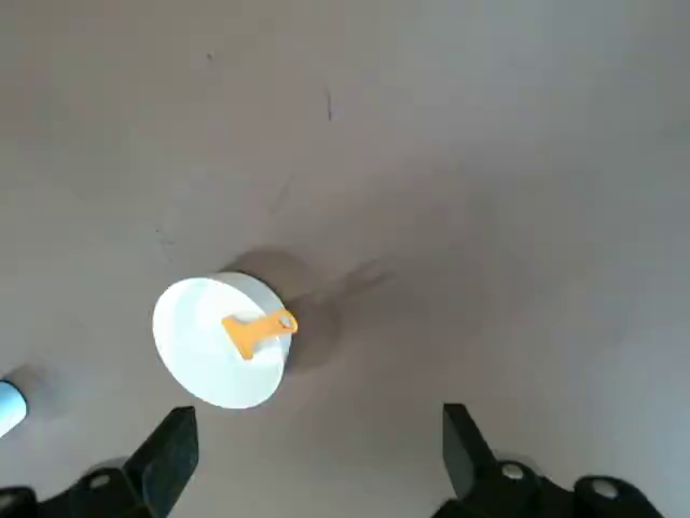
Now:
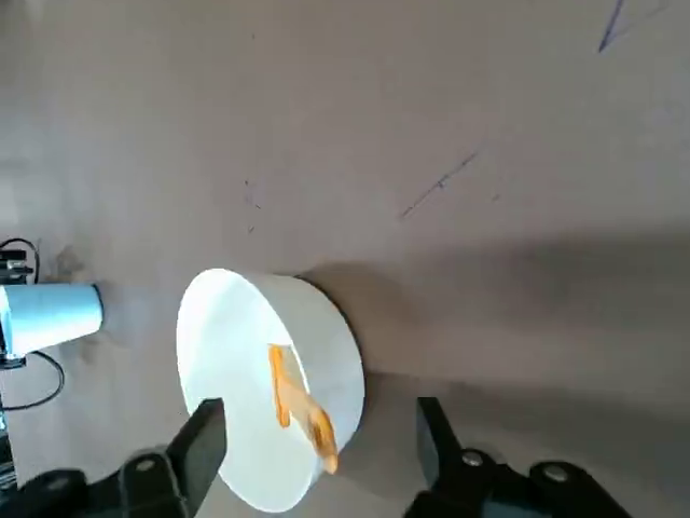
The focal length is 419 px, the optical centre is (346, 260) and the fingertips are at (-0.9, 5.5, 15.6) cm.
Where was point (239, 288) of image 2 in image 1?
[192, 291]
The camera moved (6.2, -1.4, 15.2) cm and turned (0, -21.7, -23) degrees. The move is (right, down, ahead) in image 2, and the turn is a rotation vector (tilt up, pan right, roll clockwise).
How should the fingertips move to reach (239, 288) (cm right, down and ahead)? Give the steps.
Match in image 1: (192, 291)
Lens distortion: small
With the camera's turn undone = (192, 291) rotated by (0, 21.7, 23) degrees = (353, 261)
Disparity in x = 353 − 239 = 114 px
Pixels from centre = 353 − 346 = 7 px
Depth = (focal length × move right − pixels from centre × move ahead) / disparity = (419 × 6.2 − 7 × 15.2) / 114 = (2597.8 − 106.4) / 114 = 2491.4 / 114 = 21.9 cm
Right of the camera = (x − centre x) × depth / focal length = (239 − 346) × 21.9 / 419 = -5.6 cm
Down from the camera = (y − centre y) × depth / focal length = (288 − 260) × 21.9 / 419 = 1.5 cm
From the fingertips = (right, down, depth) − fingertips = (-5.6, 1.5, 21.9) − (-0.9, 5.5, 15.6) = (-4.7, -4.0, 6.3) cm
Between the fingers? no
